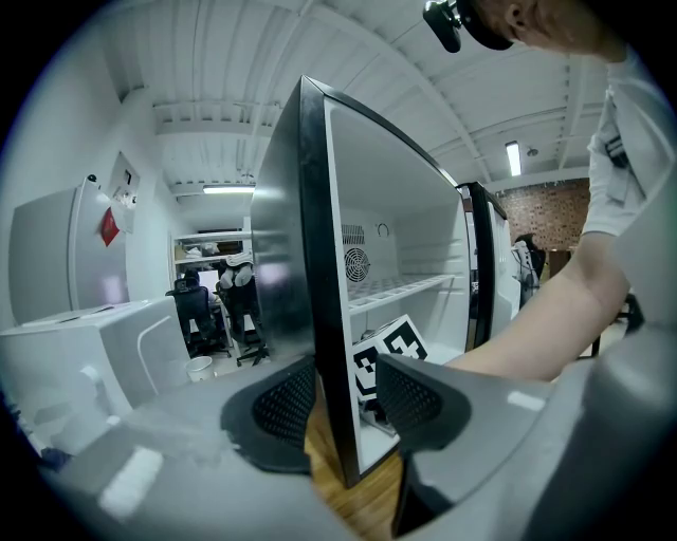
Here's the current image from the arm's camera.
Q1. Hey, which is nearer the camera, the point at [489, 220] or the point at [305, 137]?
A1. The point at [305, 137]

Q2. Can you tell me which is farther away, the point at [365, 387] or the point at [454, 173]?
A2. The point at [454, 173]

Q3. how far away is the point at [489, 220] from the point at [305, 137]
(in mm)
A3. 411 mm

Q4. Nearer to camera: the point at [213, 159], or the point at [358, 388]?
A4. The point at [358, 388]

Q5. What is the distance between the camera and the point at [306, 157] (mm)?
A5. 90 mm

